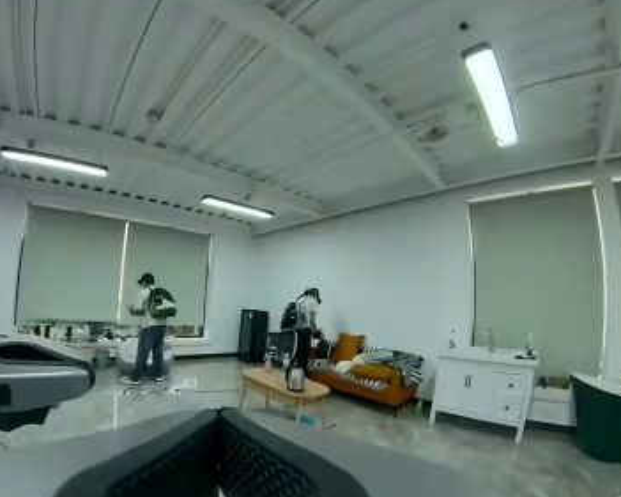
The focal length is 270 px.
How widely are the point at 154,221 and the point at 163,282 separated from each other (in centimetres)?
116.2

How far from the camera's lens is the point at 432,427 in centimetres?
255.6

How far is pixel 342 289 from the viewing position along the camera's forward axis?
445.2 centimetres

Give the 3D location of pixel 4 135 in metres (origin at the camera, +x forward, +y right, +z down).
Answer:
(1.677, -3.262, -1.501)

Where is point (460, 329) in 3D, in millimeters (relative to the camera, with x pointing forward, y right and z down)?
(3325, 1953, 960)

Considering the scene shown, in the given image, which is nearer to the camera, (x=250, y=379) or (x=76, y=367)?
(x=76, y=367)

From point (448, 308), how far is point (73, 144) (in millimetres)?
4769

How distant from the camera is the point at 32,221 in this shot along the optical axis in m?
2.818

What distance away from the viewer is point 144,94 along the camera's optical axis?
187.1cm

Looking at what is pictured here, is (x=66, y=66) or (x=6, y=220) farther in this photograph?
(x=6, y=220)

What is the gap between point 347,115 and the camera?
8.250ft

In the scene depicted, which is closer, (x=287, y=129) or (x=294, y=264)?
(x=287, y=129)

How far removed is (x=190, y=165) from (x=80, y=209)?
8.017ft

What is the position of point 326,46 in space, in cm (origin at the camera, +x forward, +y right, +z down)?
(174.7, 18.9, -140.8)

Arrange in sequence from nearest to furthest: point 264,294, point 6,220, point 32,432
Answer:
1. point 32,432
2. point 6,220
3. point 264,294

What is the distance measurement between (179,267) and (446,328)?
14.828ft

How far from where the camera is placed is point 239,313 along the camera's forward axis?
5422 mm

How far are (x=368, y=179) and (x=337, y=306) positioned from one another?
201.4cm

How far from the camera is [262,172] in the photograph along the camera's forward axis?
3.544 m

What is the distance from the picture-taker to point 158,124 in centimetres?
229.7

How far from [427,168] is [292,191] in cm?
191.4

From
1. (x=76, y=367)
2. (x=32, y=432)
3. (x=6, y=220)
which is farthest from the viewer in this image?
(x=6, y=220)

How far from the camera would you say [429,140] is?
88.64 inches
